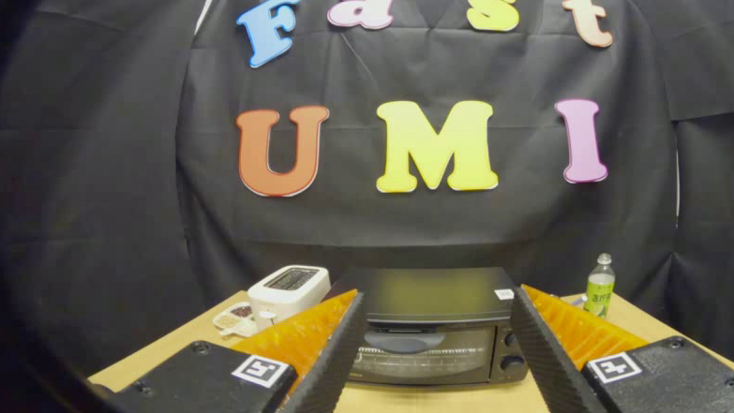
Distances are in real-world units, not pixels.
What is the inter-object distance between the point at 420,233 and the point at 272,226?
448mm

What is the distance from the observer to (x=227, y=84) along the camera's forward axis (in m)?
0.927

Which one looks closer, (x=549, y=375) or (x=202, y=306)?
(x=549, y=375)

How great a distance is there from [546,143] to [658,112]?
20.71 inches

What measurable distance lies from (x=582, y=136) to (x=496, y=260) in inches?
20.45

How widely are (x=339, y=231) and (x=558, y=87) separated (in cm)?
85.5

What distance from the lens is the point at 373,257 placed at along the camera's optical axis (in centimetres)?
85.3

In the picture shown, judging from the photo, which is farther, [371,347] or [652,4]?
[652,4]

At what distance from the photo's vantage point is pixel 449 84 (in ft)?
2.698

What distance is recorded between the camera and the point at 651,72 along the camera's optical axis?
618mm

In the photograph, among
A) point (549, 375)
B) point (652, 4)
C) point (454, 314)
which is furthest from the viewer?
point (652, 4)

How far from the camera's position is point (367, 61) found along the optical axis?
854 millimetres

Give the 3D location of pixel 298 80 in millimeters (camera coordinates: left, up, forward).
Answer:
(246, 458, 893)

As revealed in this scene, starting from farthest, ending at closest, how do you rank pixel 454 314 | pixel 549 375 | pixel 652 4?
pixel 652 4 > pixel 454 314 > pixel 549 375

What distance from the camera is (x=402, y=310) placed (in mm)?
441

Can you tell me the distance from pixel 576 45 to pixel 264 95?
1104mm

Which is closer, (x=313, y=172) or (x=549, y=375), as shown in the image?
(x=549, y=375)

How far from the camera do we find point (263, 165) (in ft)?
2.978

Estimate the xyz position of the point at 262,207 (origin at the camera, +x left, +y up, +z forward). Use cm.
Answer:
(32.9, -1.0, 90.9)

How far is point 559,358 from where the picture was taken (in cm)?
7.1

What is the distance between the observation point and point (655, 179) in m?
0.668

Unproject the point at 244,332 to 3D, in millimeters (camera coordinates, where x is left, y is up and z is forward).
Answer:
(315, -349, 620)

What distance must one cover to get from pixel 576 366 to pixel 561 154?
0.887 meters
